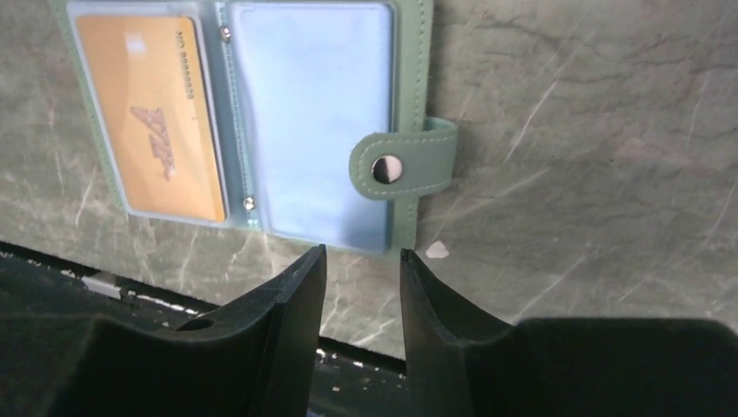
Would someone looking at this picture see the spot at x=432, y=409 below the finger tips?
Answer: yes
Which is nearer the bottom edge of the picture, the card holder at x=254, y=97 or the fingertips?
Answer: the fingertips
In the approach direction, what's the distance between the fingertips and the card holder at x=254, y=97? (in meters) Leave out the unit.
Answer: 0.043
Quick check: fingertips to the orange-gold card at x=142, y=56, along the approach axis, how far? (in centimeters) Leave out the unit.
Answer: 6.0
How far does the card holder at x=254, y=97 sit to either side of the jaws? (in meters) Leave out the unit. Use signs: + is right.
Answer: -0.041
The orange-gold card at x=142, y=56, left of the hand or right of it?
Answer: left
